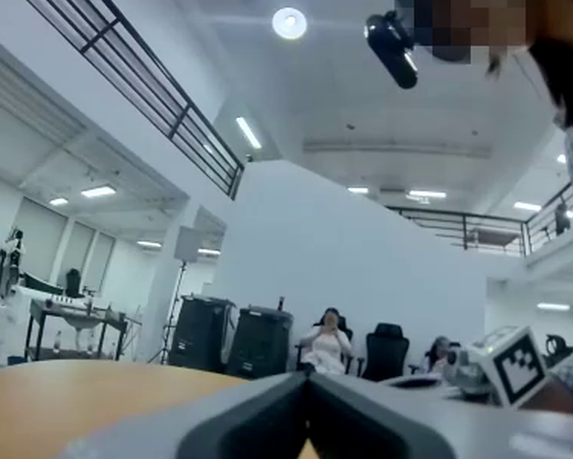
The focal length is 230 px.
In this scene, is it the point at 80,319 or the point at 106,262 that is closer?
the point at 80,319

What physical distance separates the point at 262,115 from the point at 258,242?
101.62 inches

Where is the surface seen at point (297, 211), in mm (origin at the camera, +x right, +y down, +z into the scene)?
(142, -238, 3097)

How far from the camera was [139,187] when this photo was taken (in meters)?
3.087

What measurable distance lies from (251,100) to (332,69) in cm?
145.3

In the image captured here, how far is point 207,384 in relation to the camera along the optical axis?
0.629 metres

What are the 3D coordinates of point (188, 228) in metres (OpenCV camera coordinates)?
(-0.985, -0.023, 2.246)

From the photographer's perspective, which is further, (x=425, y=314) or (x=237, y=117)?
(x=237, y=117)

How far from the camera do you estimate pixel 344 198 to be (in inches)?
118.58

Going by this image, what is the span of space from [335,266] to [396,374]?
1345 millimetres

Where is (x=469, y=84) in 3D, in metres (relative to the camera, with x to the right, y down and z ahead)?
(2.979, -2.511, 2.969)

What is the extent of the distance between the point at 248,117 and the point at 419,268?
3994 mm

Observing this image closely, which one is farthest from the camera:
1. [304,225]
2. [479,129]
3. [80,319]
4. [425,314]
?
[479,129]

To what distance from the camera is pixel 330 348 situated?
6.420 ft

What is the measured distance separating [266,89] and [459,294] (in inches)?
171.08

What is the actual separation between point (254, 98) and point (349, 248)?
3077mm

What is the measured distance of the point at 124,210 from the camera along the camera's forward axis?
3.497 m

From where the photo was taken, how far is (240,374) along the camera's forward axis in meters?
1.810

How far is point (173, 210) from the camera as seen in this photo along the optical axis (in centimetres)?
313.5

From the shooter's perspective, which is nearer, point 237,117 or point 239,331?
point 239,331

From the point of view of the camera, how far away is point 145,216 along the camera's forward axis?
153.99 inches

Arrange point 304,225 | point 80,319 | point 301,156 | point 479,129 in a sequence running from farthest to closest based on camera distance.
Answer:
1. point 301,156
2. point 479,129
3. point 304,225
4. point 80,319

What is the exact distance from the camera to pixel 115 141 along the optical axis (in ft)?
6.000
